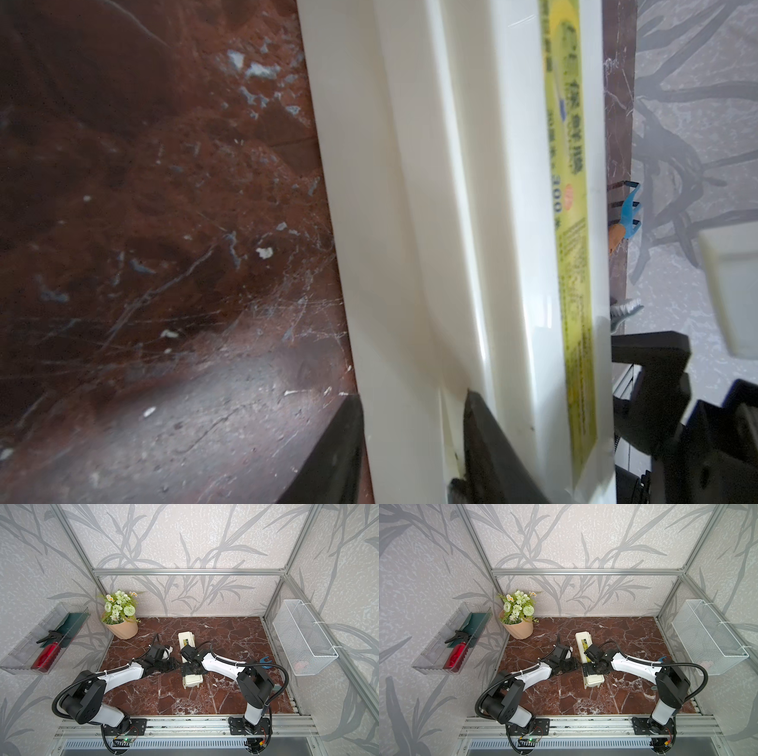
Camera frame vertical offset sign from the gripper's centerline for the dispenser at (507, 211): Up
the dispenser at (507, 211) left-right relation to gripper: Right
